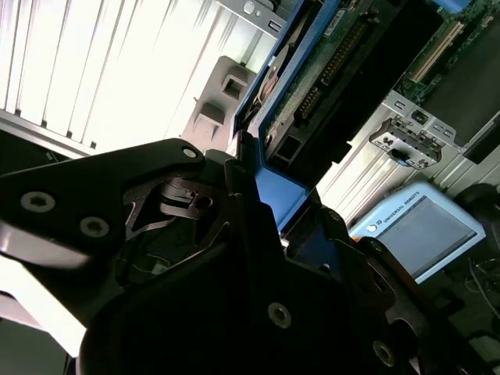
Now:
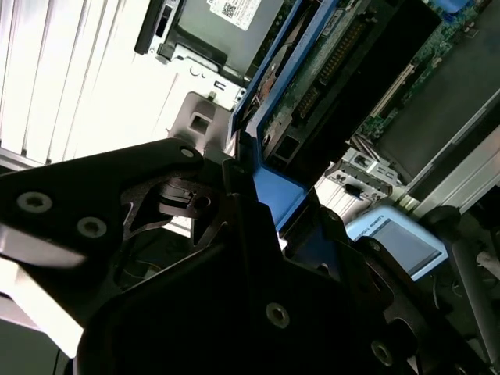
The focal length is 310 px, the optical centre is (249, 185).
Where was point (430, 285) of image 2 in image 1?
[441, 280]
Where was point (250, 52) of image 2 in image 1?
out of view
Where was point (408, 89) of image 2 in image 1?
[454, 52]
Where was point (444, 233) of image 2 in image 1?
[482, 212]
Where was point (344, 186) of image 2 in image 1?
[390, 151]
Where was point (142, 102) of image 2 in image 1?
[171, 68]
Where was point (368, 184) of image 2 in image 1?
[416, 149]
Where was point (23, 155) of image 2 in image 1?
[43, 126]
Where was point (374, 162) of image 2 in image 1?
[432, 118]
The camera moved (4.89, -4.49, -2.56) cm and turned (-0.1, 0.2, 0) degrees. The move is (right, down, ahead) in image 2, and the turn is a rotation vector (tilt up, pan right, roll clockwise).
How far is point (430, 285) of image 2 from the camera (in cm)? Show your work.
Same point in image 1: (441, 280)
Lens distortion: small
Corrected for the turn = (441, 280) rotated by (0.1, -0.2, 0) degrees = (439, 279)
Disparity in x = 439 - 430 = 9 px, too small to triangulate
Estimated depth: about 193.3 cm
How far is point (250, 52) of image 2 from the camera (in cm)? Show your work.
Same point in image 1: out of view, so can't triangulate
Estimated depth: about 29.3 cm
